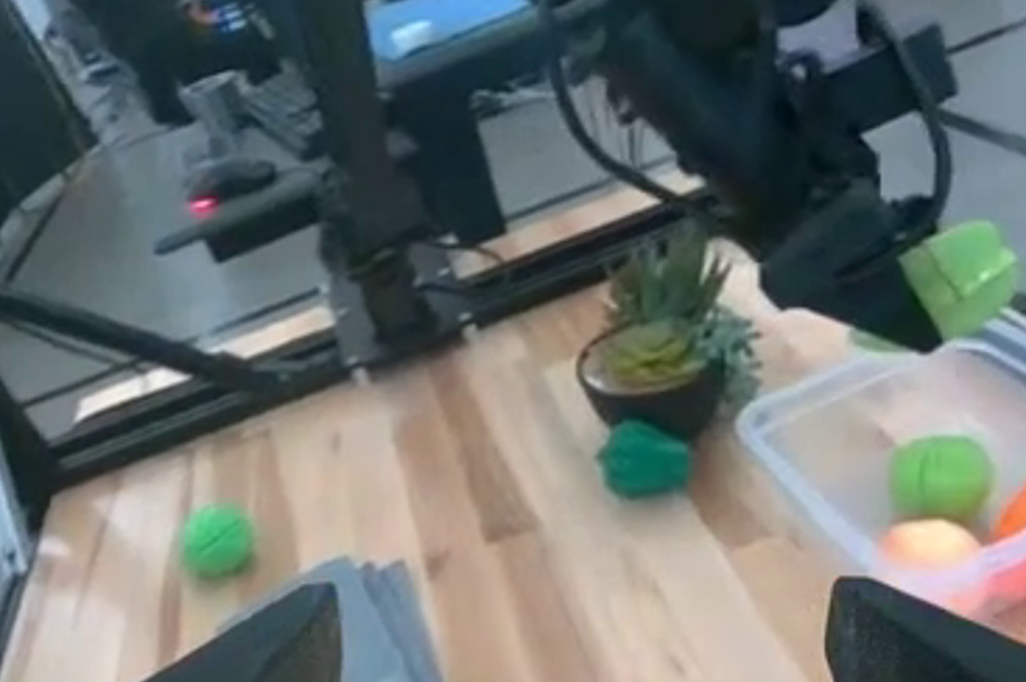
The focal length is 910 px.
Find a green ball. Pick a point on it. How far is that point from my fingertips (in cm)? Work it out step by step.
Where the fingertips would meet: at (590, 611), depth: about 10.9 cm
Green ball: at (940, 468), depth: about 48.7 cm
Forward = object depth - fingertip depth = 48.7 - 10.9 = 37.8 cm
Right of the fingertips: about 22.5 cm
Down from the fingertips: about -1.2 cm
Distance = sqrt(forward^2 + right^2 + down^2) = sqrt(37.8^2 + 22.5^2 + (-1.2)^2) = 44.0 cm
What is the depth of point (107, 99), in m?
5.413
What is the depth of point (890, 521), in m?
0.514
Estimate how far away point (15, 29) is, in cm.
474.8
